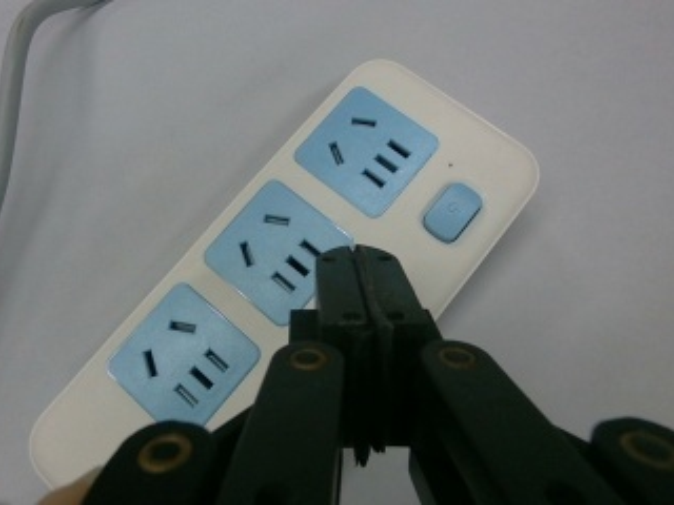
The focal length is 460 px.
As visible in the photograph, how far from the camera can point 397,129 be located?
0.479 feet

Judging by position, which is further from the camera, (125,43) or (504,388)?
(125,43)

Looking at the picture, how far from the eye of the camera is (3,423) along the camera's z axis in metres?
0.15

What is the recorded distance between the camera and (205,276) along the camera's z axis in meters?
0.14

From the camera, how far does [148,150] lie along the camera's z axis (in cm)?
18.0

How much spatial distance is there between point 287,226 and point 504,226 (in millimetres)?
65

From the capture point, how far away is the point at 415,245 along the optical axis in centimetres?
13.6

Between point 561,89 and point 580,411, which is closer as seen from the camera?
point 580,411

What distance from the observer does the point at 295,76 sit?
18.7 centimetres

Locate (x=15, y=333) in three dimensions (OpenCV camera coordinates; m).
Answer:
(-0.119, 0.030, 0.162)

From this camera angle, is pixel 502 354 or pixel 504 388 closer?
pixel 504 388

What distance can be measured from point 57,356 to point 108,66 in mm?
122

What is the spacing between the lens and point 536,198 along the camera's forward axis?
6.77 inches

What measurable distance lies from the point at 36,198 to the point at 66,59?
0.07 m

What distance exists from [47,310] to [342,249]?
12.2 centimetres

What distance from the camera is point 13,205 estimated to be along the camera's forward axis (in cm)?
17.6

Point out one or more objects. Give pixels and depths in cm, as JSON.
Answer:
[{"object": "power strip", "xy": [291, 285], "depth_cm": 13.4}]

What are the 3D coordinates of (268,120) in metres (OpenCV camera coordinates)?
(-0.028, -0.053, 0.182)
